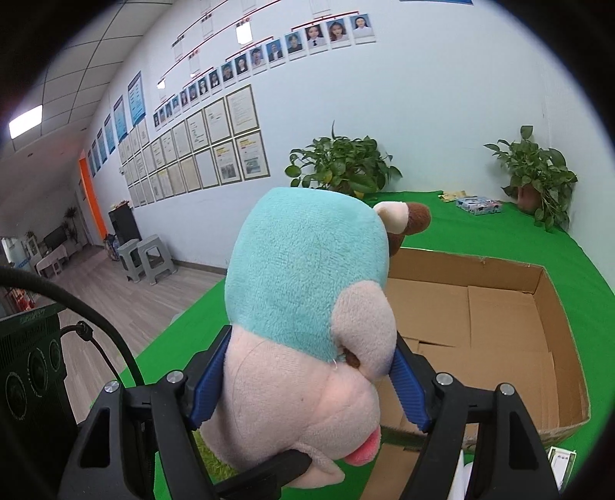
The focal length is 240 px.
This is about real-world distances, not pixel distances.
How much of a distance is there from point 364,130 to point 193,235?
5.994ft

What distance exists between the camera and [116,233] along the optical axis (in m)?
2.56

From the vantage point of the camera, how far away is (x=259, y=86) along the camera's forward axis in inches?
43.33

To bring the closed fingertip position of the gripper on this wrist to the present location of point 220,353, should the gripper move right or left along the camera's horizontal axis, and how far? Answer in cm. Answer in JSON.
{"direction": "left", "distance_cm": 3.8}

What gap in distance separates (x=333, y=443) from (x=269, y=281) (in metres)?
0.07

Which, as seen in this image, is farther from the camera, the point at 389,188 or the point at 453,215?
the point at 389,188

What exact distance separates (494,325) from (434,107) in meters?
1.02

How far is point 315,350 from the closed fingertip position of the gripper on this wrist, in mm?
45

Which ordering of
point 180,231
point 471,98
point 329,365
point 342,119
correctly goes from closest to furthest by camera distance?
point 329,365 → point 471,98 → point 342,119 → point 180,231

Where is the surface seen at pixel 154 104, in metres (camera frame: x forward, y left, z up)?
(1.473, 1.464, 1.532)

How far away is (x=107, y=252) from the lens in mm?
3478

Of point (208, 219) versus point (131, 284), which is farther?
point (131, 284)

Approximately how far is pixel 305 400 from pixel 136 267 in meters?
3.15

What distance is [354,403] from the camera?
0.08 meters

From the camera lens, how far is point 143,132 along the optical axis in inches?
67.65

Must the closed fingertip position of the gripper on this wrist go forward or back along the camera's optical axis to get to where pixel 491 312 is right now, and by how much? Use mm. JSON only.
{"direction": "forward", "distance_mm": 206}

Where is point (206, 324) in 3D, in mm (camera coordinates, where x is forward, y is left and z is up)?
(471, 224, -128)

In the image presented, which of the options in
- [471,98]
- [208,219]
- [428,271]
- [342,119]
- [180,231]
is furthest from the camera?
[180,231]

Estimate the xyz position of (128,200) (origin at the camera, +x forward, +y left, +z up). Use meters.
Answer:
(2.533, 2.576, 0.922)

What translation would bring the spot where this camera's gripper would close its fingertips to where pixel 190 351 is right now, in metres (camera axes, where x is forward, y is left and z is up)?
(0.272, 0.235, -0.133)

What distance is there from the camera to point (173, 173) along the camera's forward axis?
1.82 meters

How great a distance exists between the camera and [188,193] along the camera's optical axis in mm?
1857

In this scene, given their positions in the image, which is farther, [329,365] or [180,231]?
[180,231]

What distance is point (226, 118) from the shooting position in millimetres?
1307

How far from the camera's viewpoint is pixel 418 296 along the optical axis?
0.42 meters

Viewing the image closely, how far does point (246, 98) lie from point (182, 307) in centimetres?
165.9

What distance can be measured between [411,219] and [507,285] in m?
0.43
